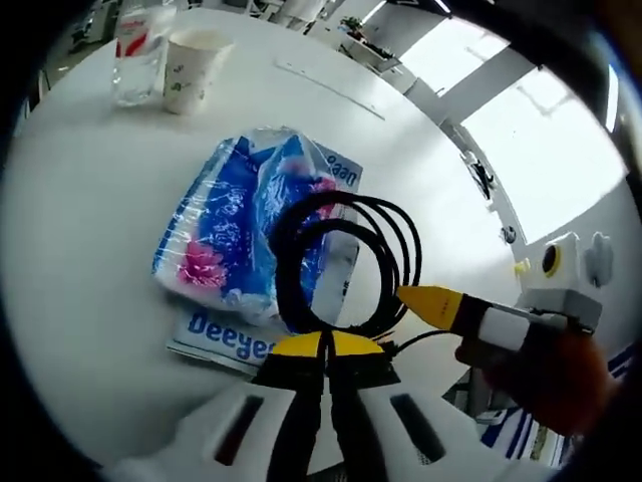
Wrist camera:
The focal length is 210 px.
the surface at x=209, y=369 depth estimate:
9.8 cm
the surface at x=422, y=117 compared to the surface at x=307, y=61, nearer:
the surface at x=307, y=61
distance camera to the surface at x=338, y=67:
49.6 cm
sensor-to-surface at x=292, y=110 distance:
25.0 cm
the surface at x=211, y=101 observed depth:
17.9 cm
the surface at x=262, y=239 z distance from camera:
12.4 cm
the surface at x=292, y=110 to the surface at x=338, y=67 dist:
44.0 cm
